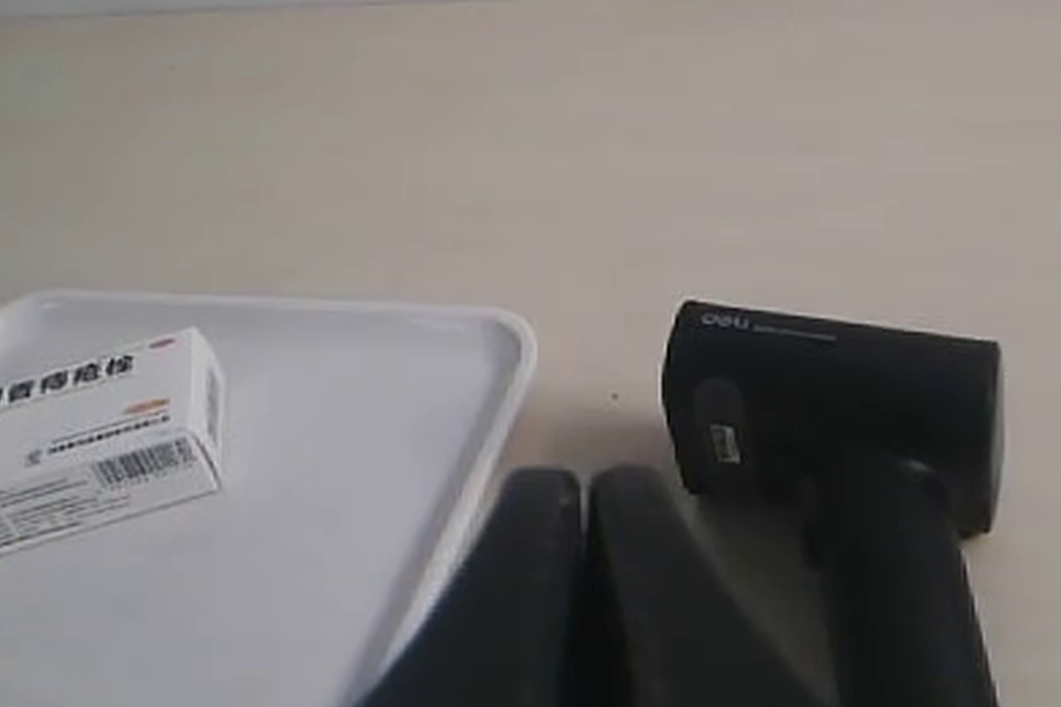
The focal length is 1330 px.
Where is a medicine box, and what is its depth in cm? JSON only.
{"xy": [33, 451], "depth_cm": 44.4}
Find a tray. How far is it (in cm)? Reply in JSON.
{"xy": [352, 519], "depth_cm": 43.3}
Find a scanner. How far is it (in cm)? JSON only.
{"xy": [851, 465], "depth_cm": 36.2}
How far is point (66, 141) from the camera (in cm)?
67.8
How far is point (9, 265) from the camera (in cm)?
59.6
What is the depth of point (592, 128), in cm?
59.6
